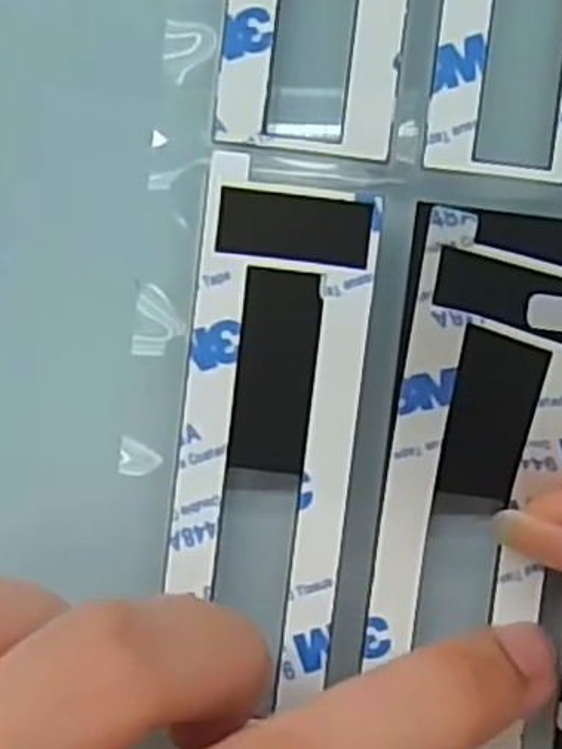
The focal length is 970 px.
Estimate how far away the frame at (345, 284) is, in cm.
15.3
